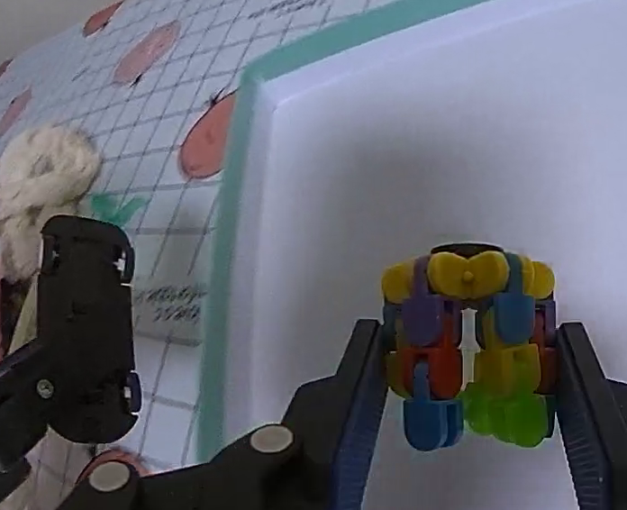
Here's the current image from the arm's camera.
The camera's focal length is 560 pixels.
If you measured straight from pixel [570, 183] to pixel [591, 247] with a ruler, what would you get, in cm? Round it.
They're about 3 cm apart.
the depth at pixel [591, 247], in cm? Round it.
Looks like 18 cm.
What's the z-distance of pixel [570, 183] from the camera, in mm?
About 196 mm.
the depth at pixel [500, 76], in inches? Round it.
I'd estimate 9 in.
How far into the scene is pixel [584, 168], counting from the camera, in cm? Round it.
Roughly 19 cm.
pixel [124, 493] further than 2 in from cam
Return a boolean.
True
